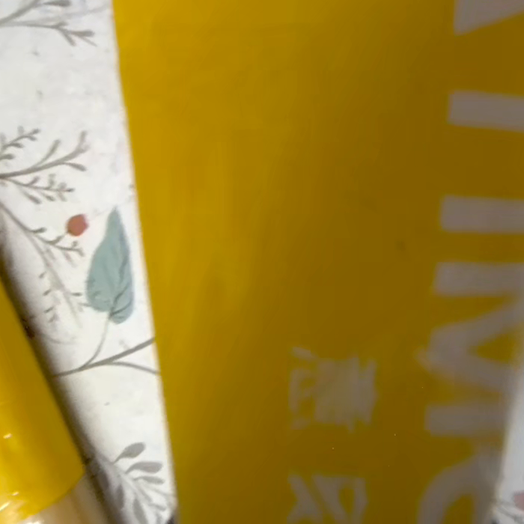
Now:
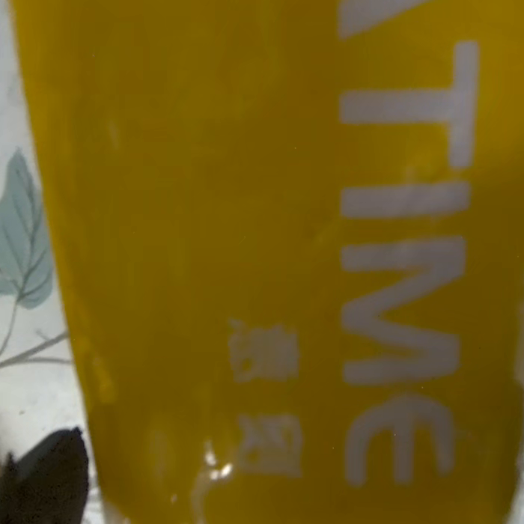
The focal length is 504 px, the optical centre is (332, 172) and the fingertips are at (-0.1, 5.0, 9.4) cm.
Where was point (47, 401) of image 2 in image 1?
[125, 396]
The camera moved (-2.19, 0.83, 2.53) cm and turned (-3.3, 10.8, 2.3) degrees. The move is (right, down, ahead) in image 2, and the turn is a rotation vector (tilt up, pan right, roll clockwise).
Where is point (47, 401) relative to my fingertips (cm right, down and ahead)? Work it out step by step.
Same point in image 1: (125, 396)
Lens distortion: small
Corrected for the turn = (125, 396) rotated by (3.3, -10.8, -2.3) degrees = (20, 393)
Disparity in x = 20 - 47 = -27 px
Pixels from centre = 20 - 332 = -312 px
Depth = (focal length * move right - pixels from centre * move ahead) / disparity = (504 * (-2.19) - (-312) * 2.53) / (-27) = (-1103.76 - (-789.36)) / (-27) = -314.4 / (-27) = 11.6 cm
Right of the camera: about -6.6 cm
Down from the camera: about 4.9 cm
Offset = (right, down, depth) - fingertips = (-6.6, 4.9, 11.6) - (-0.1, 5.0, 9.4) = (-6.5, -0.1, 2.2) cm
Would the fingertips close on that exact spot? no
